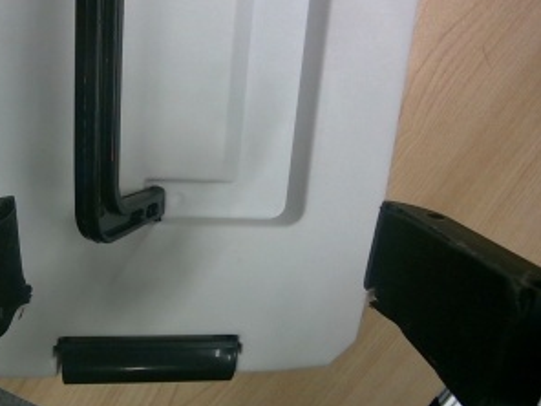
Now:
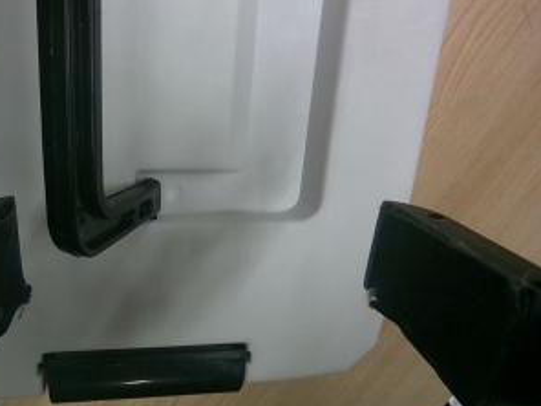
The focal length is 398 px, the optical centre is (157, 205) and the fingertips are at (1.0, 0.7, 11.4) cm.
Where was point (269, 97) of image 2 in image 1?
[259, 121]
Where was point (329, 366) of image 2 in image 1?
[313, 360]
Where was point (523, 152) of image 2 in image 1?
[489, 173]
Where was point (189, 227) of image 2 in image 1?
[188, 229]
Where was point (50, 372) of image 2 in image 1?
[63, 355]
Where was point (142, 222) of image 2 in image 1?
[149, 222]
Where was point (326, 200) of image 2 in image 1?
[308, 209]
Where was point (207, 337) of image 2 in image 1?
[203, 328]
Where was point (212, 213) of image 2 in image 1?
[209, 217]
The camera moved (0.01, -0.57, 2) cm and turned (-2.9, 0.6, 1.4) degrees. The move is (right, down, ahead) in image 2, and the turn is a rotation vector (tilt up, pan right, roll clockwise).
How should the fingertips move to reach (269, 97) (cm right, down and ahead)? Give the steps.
Same point in image 1: (259, 121)
Lens distortion: small
Without the rotation = (259, 121) rotated by (2.9, -0.6, -1.4) degrees = (253, 98)
Parallax in x = 253 - 269 = -16 px
Pixels from centre = 253 - 157 = 96 px
Depth = (focal length × move right - pixels from centre × move ahead) / parallax = (398 × 0.01 - 96 × 2) / (-16) = (3.98 - 192) / (-16) = -188.02 / (-16) = 11.8 cm
Right of the camera = (x - centre x) × depth / focal length = (269 - 157) × 11.8 / 398 = 3.3 cm
Down from the camera = (y - centre y) × depth / focal length = (97 - 205) × 11.8 / 398 = -3.2 cm
Offset = (right, down, depth) - fingertips = (3.3, -3.2, 11.8) - (1.0, 0.7, 11.4) = (2.3, -3.9, 0.4) cm
Between the fingers? no
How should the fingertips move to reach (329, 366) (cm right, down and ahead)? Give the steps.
Same point in image 1: (313, 360)
Lens distortion: small
Without the rotation = (313, 360) rotated by (2.9, -0.6, -1.4) degrees = (309, 333)
Parallax in y = 333 - 366 = -33 px
Pixels from centre = 333 - 205 = 128 px
Depth = (focal length × move down - pixels from centre × move ahead) / parallax = (398 × (-0.57) - 128 × 2) / (-33) = (-226.86 - 256) / (-33) = -482.86 / (-33) = 14.6 cm
Right of the camera = (x - centre x) × depth / focal length = (329 - 157) × 14.6 / 398 = 6.3 cm
Down from the camera = (y - centre y) × depth / focal length = (366 - 205) × 14.6 / 398 = 5.9 cm
Offset = (right, down, depth) - fingertips = (6.3, 5.9, 14.6) - (1.0, 0.7, 11.4) = (5.3, 5.2, 3.2) cm
Between the fingers? no
